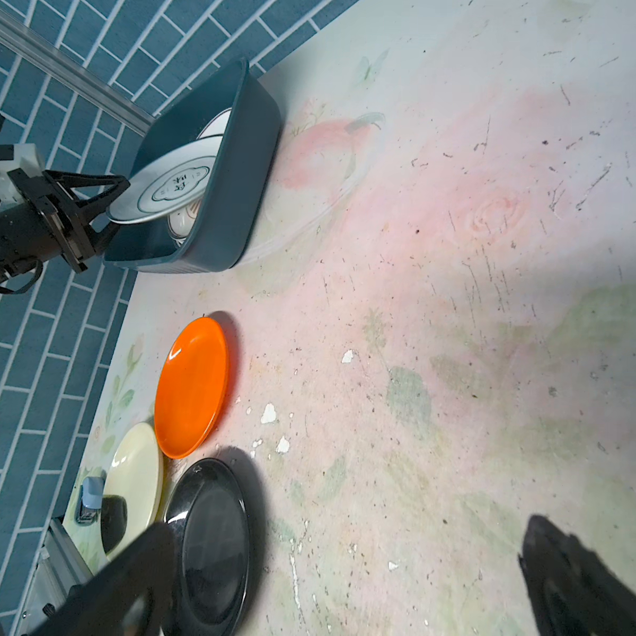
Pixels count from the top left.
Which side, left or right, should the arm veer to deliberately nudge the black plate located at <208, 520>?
left
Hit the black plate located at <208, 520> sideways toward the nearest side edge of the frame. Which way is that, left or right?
left
